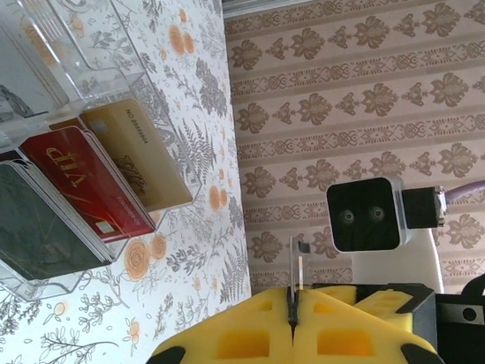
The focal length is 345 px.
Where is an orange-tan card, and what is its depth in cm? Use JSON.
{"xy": [146, 158], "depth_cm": 22.6}
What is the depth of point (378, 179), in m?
0.19
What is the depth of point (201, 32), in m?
0.57
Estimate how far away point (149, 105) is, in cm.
38.4
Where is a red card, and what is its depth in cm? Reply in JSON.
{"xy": [84, 185], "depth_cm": 20.8}
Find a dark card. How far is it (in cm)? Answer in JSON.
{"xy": [35, 224], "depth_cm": 19.2}
